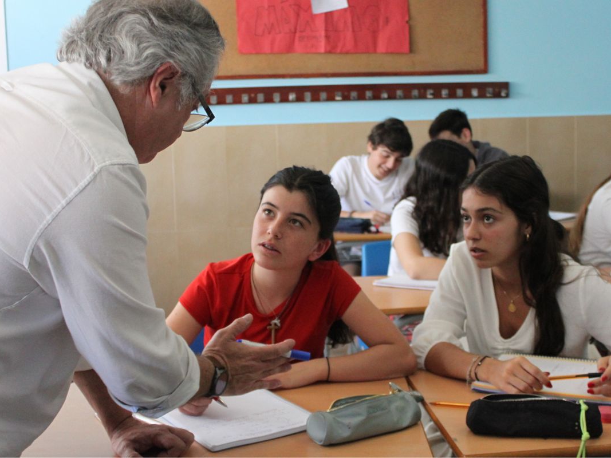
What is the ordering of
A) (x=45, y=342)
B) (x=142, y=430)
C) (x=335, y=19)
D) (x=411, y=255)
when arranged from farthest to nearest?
(x=335, y=19)
(x=411, y=255)
(x=142, y=430)
(x=45, y=342)

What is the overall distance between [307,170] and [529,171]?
2.15 feet

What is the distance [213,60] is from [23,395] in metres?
0.64

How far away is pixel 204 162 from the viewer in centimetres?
499

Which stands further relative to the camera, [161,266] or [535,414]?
[161,266]

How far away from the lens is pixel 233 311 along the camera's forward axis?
2024mm

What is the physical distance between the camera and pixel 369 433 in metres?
1.33

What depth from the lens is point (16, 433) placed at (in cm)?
110

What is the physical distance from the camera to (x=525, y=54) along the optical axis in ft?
16.5

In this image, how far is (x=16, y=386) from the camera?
1076 mm

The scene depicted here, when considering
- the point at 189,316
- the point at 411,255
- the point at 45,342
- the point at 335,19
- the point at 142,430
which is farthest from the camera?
the point at 335,19

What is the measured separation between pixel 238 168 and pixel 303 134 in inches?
20.4

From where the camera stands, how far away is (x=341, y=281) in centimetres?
203

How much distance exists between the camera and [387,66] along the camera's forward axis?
4950 millimetres

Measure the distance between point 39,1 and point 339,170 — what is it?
233cm

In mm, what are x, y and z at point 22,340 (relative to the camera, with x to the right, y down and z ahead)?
(-422, 166, 1052)

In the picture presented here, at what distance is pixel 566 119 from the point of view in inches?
200

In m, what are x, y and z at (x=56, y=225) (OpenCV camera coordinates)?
(-0.33, 0.00, 0.94)

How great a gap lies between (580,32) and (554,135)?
30.1 inches

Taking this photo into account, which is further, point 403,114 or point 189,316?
point 403,114

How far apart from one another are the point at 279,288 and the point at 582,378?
33.4 inches

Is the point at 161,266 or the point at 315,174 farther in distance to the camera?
the point at 161,266

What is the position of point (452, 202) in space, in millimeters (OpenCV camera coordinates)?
(646, -115, 3080)
